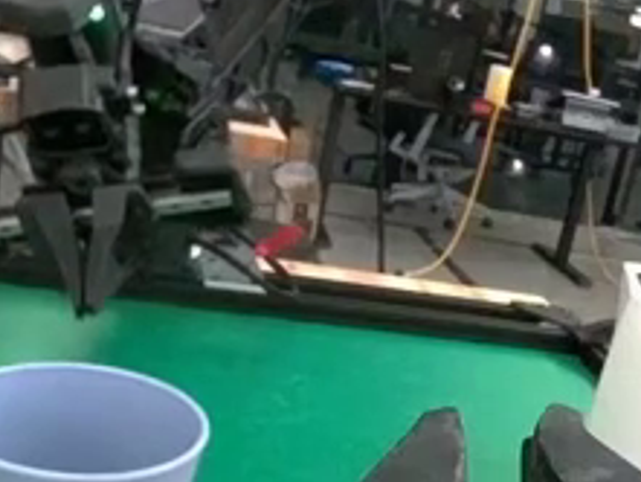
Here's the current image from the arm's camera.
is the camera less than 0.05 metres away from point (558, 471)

no

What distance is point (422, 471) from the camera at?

0.09 metres

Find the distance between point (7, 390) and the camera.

0.34 metres

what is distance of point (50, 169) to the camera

0.60 metres

